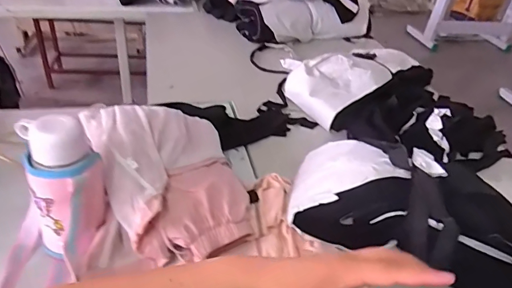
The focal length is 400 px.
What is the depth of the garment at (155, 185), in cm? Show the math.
Edge pixels: (128, 105), (203, 259)
Physical span ≈ 27.4 cm
Span in pixels = √((203 − 128)² + (259 − 105)²) = 171 px
Depth = focal length × physical span ÷ span in pixels = 400 × 27.4 ÷ 171 = 64.1 cm
